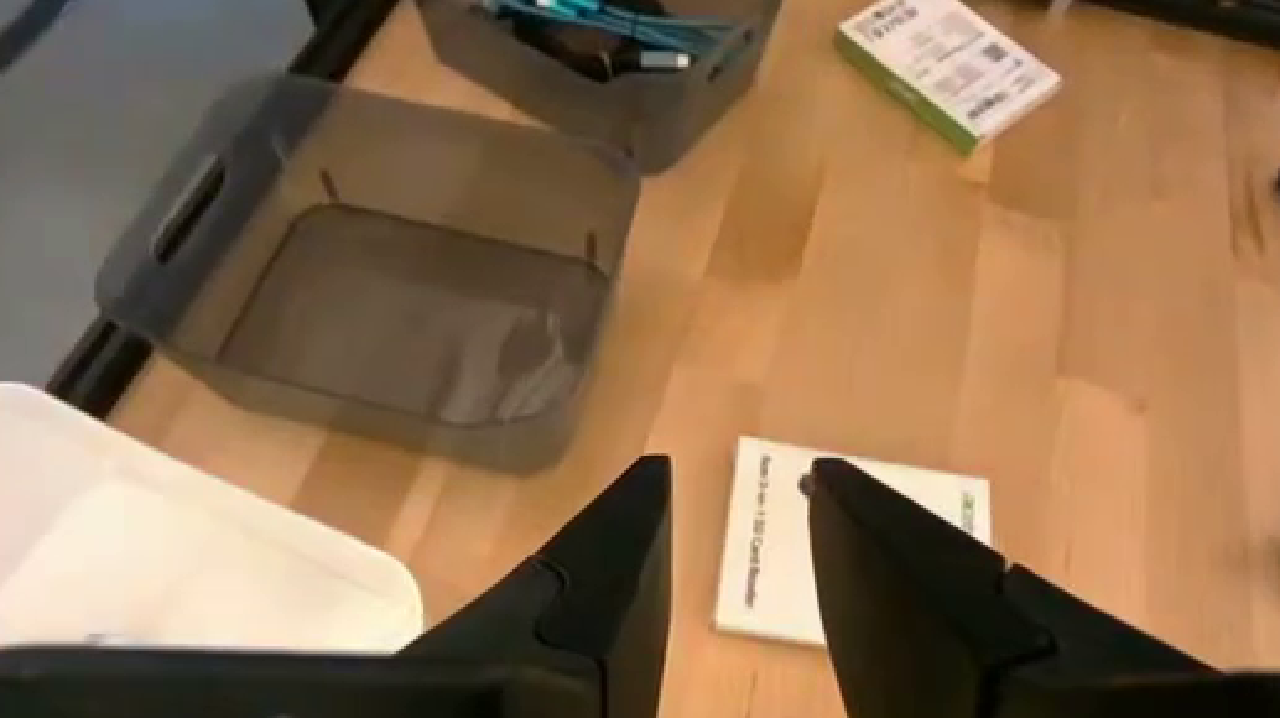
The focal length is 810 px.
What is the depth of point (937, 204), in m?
0.459
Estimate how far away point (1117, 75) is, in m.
0.522
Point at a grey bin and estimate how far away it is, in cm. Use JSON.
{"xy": [367, 258], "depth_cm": 41.7}
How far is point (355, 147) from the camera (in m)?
0.399
